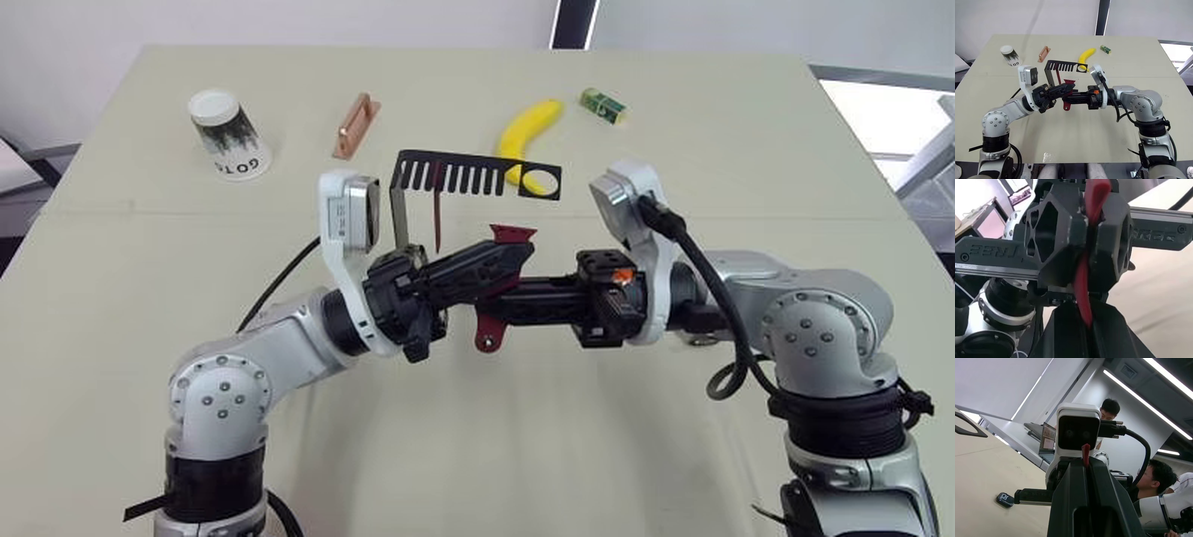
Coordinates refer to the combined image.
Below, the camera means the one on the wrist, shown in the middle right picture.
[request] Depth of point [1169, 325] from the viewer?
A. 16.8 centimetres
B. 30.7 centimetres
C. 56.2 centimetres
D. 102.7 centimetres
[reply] B
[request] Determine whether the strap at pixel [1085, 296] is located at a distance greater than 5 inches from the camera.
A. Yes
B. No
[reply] B
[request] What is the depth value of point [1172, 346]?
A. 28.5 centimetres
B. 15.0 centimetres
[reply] A
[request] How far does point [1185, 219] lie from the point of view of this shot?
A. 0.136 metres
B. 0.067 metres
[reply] A
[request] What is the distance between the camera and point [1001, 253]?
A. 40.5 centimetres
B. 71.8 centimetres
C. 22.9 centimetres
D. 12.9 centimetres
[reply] D
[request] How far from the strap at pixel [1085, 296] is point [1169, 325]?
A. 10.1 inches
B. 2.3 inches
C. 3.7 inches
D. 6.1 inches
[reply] A
